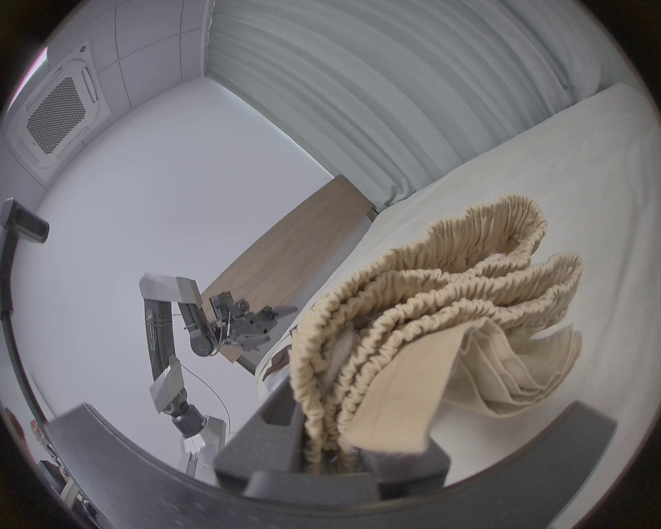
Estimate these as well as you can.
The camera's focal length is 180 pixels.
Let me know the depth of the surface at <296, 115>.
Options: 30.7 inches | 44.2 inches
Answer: 44.2 inches
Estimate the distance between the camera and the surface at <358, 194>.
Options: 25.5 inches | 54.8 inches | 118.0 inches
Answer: 54.8 inches
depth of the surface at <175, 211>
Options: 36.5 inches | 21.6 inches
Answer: 36.5 inches
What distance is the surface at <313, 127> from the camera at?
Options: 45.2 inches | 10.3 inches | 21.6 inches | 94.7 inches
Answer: 45.2 inches
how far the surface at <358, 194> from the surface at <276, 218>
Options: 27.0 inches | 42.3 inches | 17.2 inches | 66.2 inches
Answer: 27.0 inches
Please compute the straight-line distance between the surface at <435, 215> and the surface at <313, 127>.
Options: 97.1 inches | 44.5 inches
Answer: 44.5 inches
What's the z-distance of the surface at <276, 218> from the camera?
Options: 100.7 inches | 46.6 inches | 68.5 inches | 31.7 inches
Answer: 46.6 inches
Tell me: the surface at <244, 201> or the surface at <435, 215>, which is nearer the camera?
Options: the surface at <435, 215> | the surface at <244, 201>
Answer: the surface at <435, 215>
